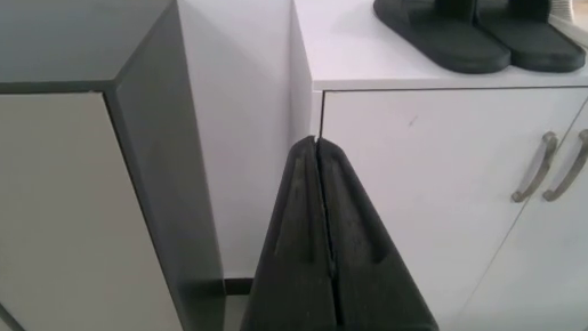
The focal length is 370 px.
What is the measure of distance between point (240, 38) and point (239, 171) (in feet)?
0.890

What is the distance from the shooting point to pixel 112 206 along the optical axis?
418 millimetres

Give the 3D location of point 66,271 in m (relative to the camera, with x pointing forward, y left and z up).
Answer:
(0.494, 0.307, -0.142)

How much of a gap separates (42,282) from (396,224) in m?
0.488

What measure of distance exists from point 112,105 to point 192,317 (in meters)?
0.422

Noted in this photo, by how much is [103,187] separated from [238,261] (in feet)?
1.965

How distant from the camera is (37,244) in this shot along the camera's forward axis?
17.86 inches

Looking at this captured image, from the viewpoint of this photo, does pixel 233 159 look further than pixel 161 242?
Yes

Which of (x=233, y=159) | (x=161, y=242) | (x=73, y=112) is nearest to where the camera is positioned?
(x=73, y=112)

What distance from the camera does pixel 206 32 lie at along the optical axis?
57.8 cm

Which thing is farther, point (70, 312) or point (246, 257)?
point (246, 257)

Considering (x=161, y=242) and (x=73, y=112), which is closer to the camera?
(x=73, y=112)

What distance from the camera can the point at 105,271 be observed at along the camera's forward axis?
19.68 inches

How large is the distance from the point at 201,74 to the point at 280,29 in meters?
0.151

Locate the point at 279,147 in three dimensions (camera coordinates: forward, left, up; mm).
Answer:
(720, 29, 34)

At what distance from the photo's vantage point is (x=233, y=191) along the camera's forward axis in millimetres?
786

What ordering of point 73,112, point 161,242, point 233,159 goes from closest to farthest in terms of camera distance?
point 73,112
point 161,242
point 233,159

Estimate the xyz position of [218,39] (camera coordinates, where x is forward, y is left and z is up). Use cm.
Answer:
(58.5, 11.9, 19.8)

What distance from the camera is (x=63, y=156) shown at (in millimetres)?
368

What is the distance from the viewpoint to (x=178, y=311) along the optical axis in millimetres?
580

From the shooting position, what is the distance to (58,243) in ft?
1.492

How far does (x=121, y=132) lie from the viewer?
1.186 feet

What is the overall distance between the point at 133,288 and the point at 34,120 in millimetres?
292
